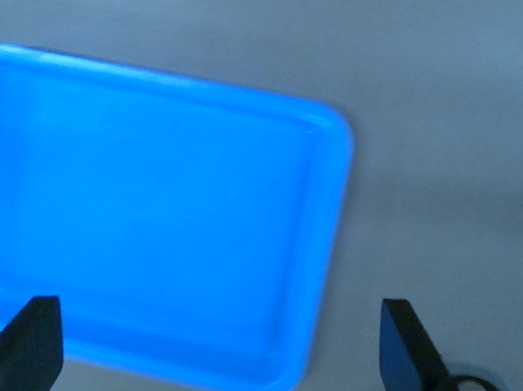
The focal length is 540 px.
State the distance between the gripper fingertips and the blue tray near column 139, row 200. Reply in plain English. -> The gap is 33.3 centimetres.
